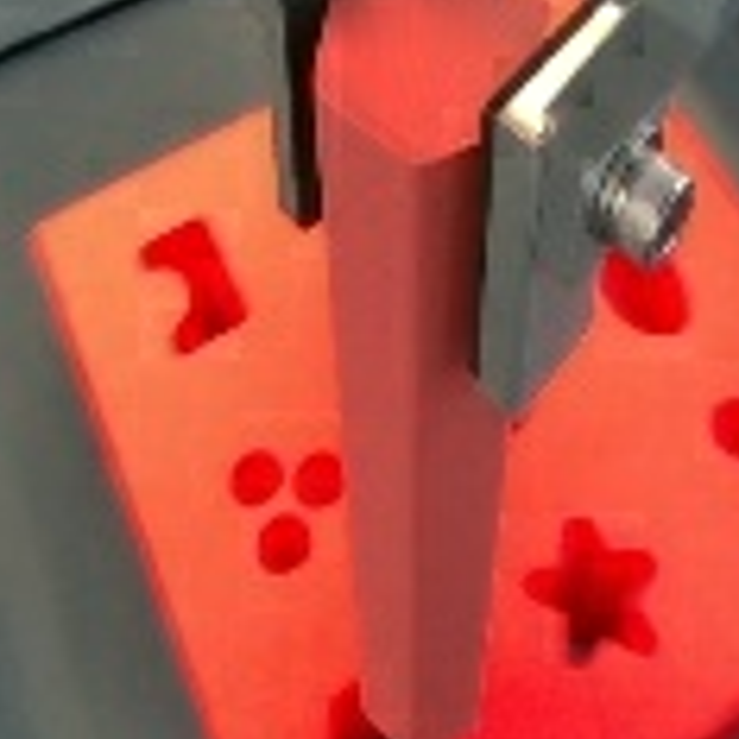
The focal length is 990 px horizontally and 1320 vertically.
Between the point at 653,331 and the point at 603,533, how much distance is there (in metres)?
0.084

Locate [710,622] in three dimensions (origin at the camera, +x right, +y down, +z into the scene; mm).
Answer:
(101, 56, 287)

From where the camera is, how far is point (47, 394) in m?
0.383

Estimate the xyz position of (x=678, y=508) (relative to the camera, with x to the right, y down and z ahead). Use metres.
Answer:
(0.096, 0.033, 0.304)

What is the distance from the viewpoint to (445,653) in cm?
19.5

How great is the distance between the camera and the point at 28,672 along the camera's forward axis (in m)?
0.333

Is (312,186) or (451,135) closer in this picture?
(451,135)

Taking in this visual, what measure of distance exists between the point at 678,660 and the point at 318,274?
15.3cm

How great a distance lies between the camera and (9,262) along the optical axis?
0.413m

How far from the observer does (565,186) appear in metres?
0.110

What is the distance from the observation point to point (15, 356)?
1.286 feet

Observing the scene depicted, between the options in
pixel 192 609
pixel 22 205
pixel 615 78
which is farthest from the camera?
pixel 22 205

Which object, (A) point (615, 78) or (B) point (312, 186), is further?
(B) point (312, 186)

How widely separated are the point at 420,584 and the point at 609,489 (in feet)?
0.493

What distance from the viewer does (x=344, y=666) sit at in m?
0.282

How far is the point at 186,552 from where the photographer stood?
0.297m

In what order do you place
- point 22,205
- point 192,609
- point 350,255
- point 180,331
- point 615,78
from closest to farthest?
point 615,78
point 350,255
point 192,609
point 180,331
point 22,205

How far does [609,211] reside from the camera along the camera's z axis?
111 millimetres

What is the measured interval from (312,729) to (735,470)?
146mm

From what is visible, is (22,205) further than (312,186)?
Yes

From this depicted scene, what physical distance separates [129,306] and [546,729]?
174 mm

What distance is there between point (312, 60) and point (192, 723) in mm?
231

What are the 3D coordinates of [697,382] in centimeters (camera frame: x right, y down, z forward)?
(10.8, 0.3, 32.5)
